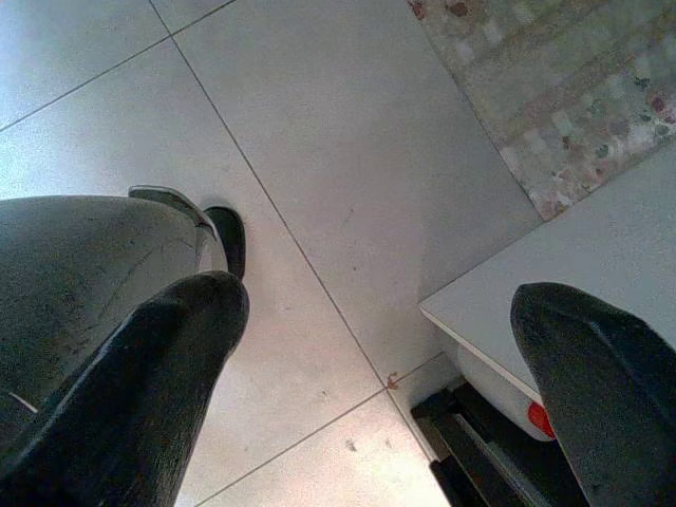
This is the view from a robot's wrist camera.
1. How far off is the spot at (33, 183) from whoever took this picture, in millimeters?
Close to 562 millimeters.
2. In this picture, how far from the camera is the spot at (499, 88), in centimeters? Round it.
62 centimeters or so.
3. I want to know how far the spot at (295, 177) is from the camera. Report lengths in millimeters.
About 599 millimeters from the camera.
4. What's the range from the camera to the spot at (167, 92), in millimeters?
Maybe 566 millimeters.
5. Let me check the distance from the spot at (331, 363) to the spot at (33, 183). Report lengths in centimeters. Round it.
They're about 48 centimeters apart.
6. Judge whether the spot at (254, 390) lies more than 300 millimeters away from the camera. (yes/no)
yes
